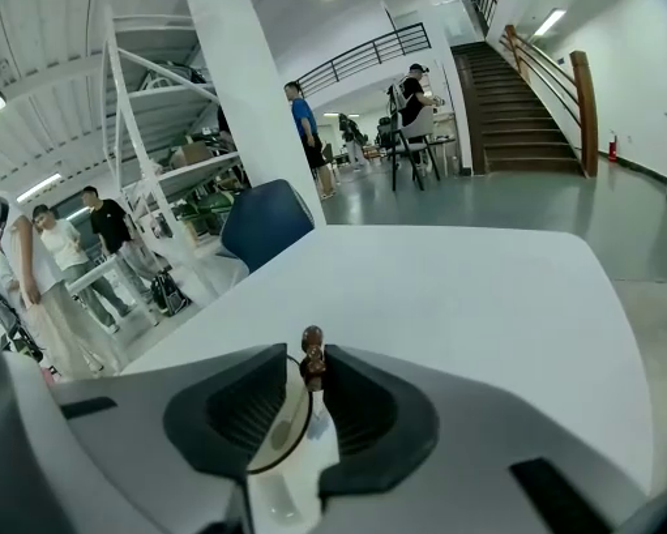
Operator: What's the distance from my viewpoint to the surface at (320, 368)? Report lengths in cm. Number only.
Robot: 9.7
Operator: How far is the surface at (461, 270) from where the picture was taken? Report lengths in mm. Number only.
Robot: 272
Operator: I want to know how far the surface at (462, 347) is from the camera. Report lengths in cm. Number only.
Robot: 18.3
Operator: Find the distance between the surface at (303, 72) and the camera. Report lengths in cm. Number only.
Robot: 459.7
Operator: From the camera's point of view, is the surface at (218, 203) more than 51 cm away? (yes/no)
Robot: Yes.
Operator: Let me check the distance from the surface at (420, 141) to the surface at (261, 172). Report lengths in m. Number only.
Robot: 1.920
